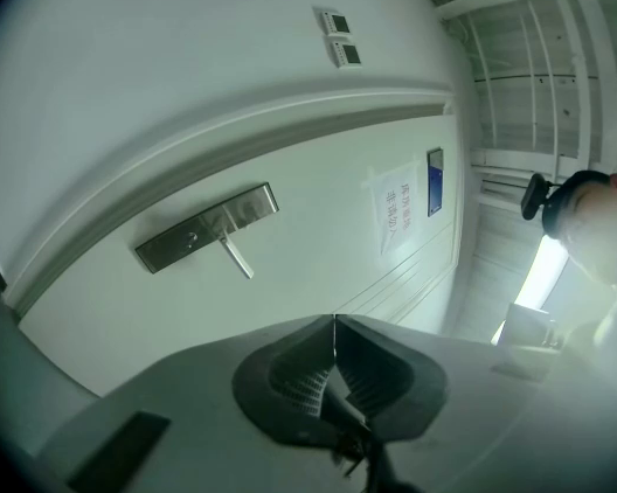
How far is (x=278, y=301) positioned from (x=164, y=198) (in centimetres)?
43.0

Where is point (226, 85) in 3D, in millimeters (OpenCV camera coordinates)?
(-214, -382, 311)

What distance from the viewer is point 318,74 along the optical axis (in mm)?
366

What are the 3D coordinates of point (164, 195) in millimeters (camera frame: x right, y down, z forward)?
(-334, -107, 339)

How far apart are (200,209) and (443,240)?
116.2 cm

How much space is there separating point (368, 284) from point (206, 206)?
0.638 meters

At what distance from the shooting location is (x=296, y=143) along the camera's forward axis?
41.5cm

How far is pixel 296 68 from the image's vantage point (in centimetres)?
34.5

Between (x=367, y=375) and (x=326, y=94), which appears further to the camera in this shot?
(x=326, y=94)

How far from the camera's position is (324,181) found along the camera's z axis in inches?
18.97

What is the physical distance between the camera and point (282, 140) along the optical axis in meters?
0.401

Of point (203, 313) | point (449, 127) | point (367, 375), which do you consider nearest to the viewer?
point (367, 375)

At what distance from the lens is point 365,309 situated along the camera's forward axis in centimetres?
74.8

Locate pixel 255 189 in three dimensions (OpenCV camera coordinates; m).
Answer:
(-0.134, -0.138, 0.416)

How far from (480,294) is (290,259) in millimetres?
1634

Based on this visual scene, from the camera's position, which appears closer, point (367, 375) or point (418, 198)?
point (367, 375)

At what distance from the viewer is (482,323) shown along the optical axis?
108.8cm

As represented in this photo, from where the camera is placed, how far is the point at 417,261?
0.809 meters

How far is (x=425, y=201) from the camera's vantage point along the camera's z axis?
2.285 ft

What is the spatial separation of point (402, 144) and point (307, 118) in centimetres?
39.1

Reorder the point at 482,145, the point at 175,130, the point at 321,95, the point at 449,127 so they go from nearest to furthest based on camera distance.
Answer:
the point at 175,130 → the point at 321,95 → the point at 449,127 → the point at 482,145

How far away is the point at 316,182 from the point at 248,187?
18.5 centimetres

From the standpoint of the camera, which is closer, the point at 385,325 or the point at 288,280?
the point at 385,325
